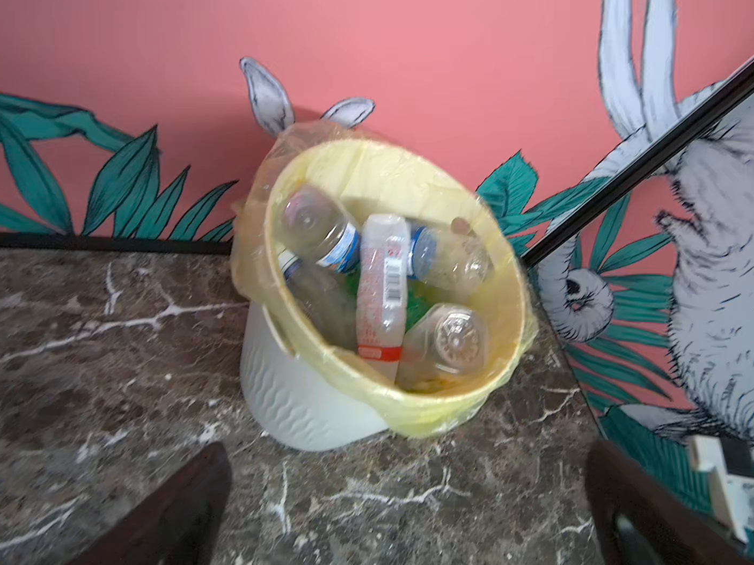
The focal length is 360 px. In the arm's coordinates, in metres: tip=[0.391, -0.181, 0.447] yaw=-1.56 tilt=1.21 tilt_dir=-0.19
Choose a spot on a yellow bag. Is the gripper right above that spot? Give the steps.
Yellow bag: at (370, 173)
Going straight down, the gripper lands at: (217, 551)
Error right in the picture: about 0.043 m
Error up in the picture: about 0.316 m
Picture right, in the arm's axes = (cos(yaw), sin(yaw)) = (cos(-1.56), sin(-1.56)) = (0.011, -1.000)
Picture up, in the arm's axes = (-sin(yaw), cos(yaw)) = (1.000, 0.011)
Move = error right * picture right + error up * picture up = 0.043 * (0.011, -1.000) + 0.316 * (1.000, 0.011) = (0.316, -0.040) m
Goal = tip + move = (0.391, -0.181) + (0.316, -0.040) = (0.707, -0.221) m
Length of the move = sqrt(0.316^2 + (-0.040)^2) = 0.319 m
Lined up (within 0.02 m)? 0.319 >= 0.02, so no
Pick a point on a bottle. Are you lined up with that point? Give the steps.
Bottle: at (385, 233)
Going straight down, the gripper lands at: (217, 551)
Error right in the picture: about 0.067 m
Error up in the picture: about 0.242 m
Picture right, in the arm's axes = (cos(yaw), sin(yaw)) = (cos(-1.56), sin(-1.56)) = (0.011, -1.000)
Picture up, in the arm's axes = (-sin(yaw), cos(yaw)) = (1.000, 0.011)
Move = error right * picture right + error up * picture up = 0.067 * (0.011, -1.000) + 0.242 * (1.000, 0.011) = (0.243, -0.064) m
Goal = tip + move = (0.391, -0.181) + (0.243, -0.064) = (0.634, -0.245) m
Length of the move = sqrt(0.243^2 + (-0.064)^2) = 0.251 m
Lined up (within 0.02 m)? 0.251 >= 0.02, so no
